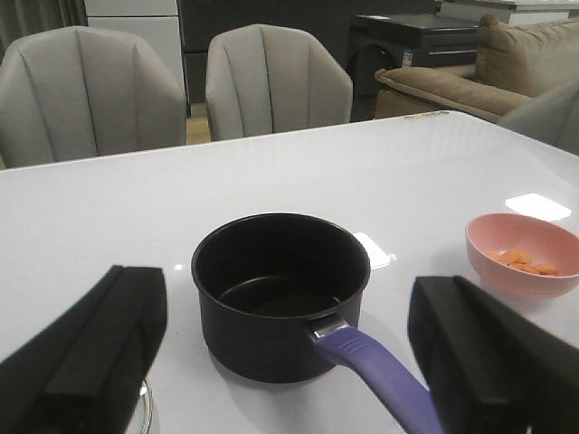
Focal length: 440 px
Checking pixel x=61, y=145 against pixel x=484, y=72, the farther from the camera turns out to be pixel x=484, y=72.
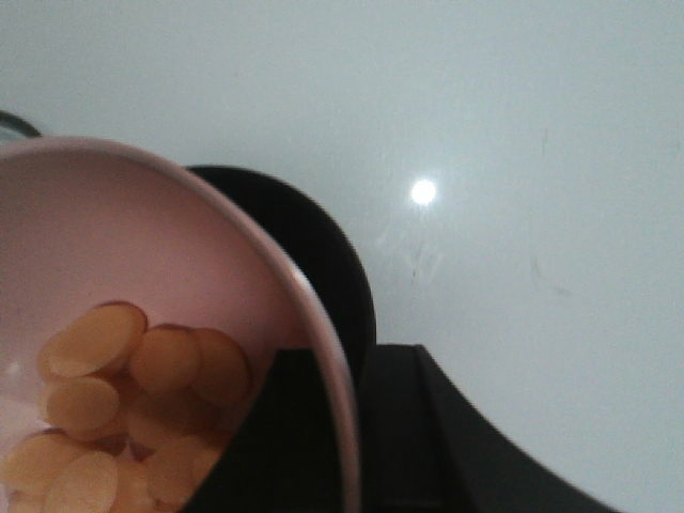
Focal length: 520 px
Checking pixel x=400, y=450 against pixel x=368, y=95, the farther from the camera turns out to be pixel x=368, y=95.
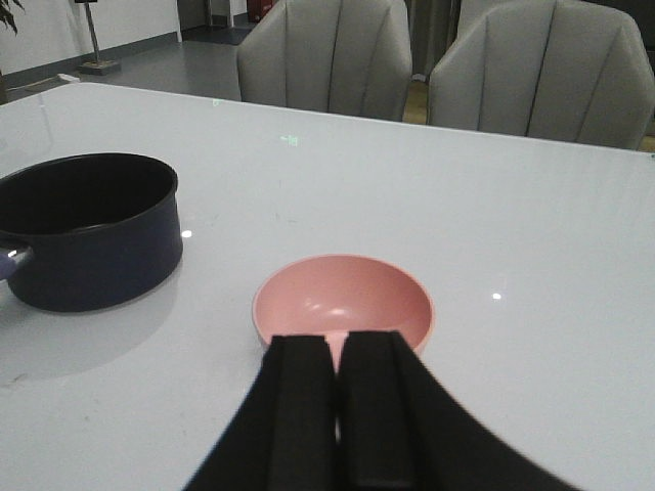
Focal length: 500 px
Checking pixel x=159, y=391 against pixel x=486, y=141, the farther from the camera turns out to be pixel x=486, y=141.
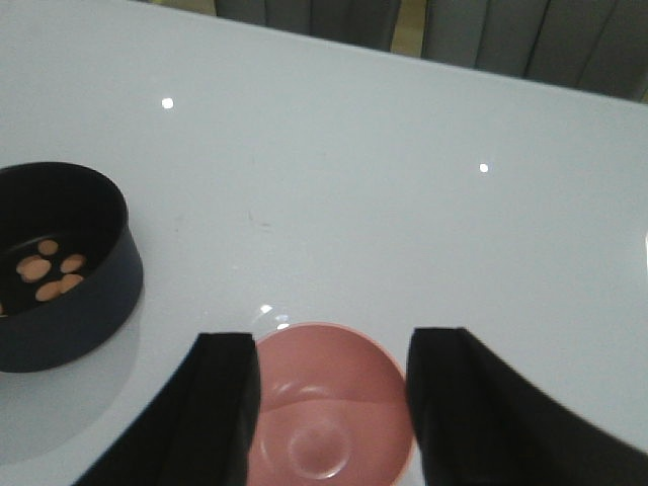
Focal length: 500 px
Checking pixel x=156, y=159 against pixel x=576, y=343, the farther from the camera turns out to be pixel x=156, y=159.
